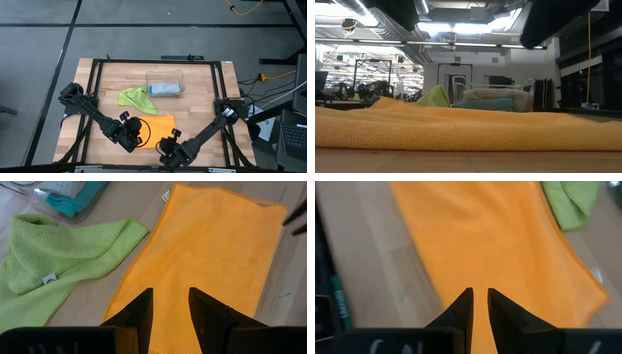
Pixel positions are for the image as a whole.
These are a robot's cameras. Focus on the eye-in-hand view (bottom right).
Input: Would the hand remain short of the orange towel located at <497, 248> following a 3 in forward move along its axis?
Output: Yes.
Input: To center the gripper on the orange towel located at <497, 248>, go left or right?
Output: Right.
